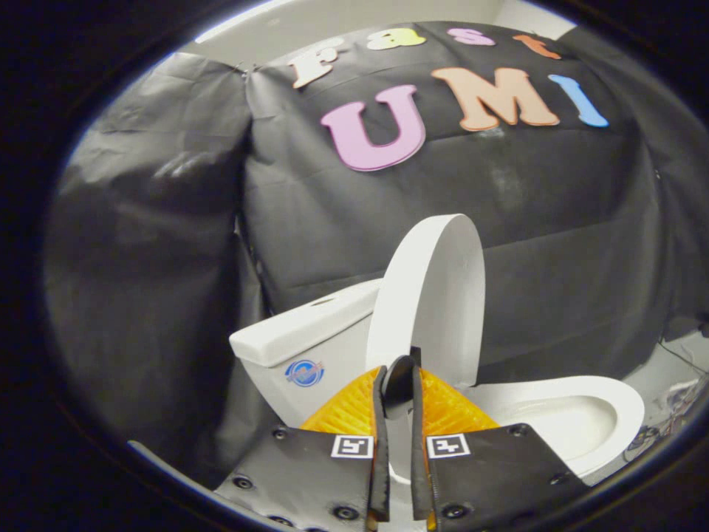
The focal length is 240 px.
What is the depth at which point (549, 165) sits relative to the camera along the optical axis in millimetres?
437

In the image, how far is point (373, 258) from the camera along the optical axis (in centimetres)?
66.7

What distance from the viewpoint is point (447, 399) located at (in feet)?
0.30

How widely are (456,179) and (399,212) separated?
186 millimetres

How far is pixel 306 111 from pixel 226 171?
1.110 ft

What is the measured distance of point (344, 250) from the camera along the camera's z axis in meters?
0.69

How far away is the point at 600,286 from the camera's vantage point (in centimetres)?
43.1

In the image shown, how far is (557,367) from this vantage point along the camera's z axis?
0.50m

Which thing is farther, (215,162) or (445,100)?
(215,162)

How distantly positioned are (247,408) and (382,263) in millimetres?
553

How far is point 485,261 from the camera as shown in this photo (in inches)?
22.04

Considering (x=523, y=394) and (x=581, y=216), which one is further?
(x=581, y=216)

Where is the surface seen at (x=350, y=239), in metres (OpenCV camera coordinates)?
(-0.013, -0.087, 0.678)

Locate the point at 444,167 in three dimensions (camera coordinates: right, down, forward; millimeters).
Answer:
(221, -301, 553)

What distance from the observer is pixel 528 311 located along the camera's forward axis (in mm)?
528

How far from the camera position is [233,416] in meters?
0.37

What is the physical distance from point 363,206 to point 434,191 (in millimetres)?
198

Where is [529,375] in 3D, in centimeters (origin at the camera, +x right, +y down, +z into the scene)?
(53.2, 40.1, 53.5)

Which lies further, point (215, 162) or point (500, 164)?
point (215, 162)

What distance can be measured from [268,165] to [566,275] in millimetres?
998

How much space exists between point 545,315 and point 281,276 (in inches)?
31.51
